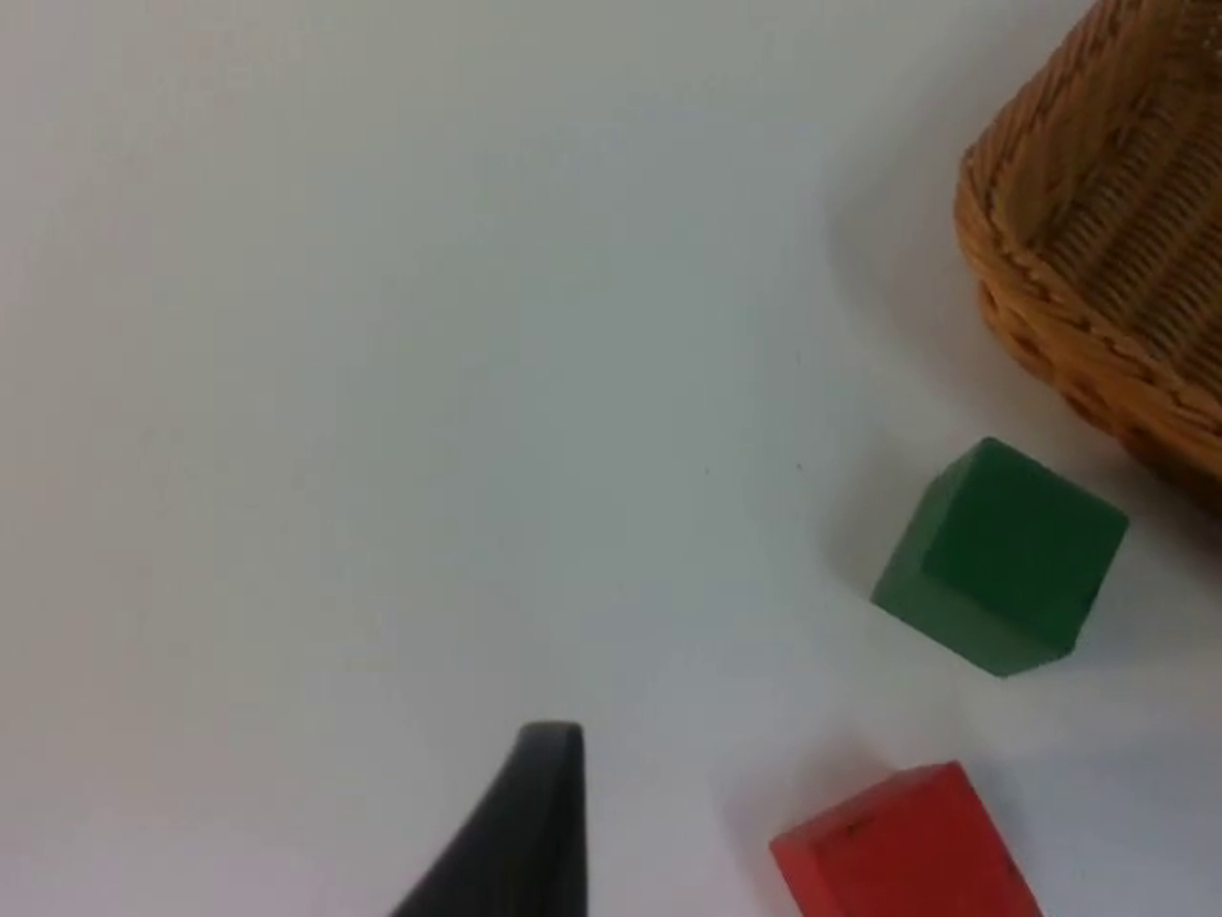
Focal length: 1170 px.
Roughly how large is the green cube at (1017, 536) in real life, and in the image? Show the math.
Actual size ≈ 6.5 cm
Opposite edges: (955, 649), (1053, 472)
Size in the image = √((1053 − 955)² + (649 − 472)²) = 202 px
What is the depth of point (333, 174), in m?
0.42
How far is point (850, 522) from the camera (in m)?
0.40
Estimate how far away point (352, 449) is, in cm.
38.9
